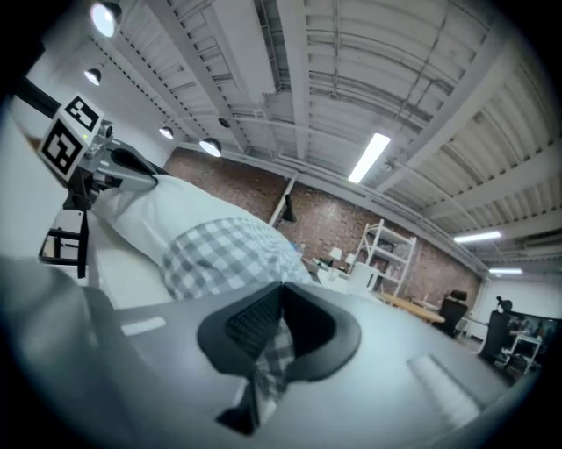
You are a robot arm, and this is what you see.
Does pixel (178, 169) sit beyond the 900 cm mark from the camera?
no
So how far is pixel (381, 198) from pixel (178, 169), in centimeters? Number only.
657.8
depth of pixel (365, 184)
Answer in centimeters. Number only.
285.0
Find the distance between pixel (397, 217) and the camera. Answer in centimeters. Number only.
270.8
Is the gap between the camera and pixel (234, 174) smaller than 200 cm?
no
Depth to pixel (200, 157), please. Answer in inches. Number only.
160.3
